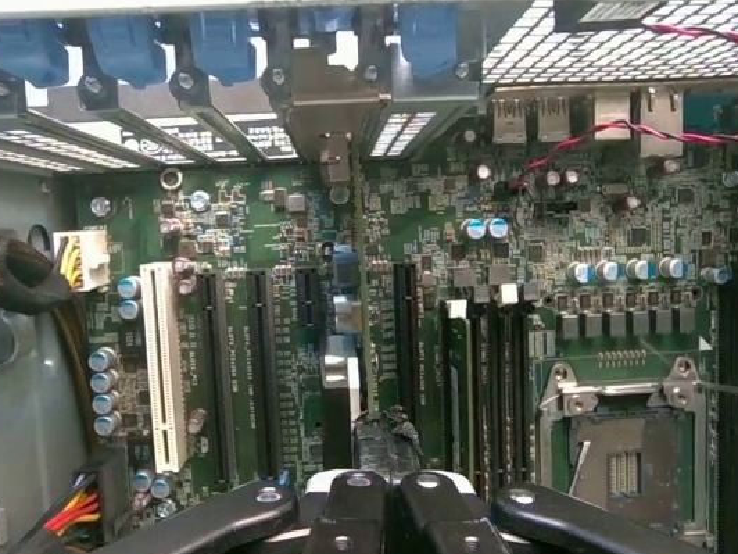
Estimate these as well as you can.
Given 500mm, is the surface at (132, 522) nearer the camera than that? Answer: yes
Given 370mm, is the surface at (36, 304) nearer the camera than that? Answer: yes
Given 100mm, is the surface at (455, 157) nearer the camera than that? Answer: no
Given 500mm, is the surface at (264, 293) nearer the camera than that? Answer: yes
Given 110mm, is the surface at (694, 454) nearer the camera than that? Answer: no
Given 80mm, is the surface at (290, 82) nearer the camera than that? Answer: no
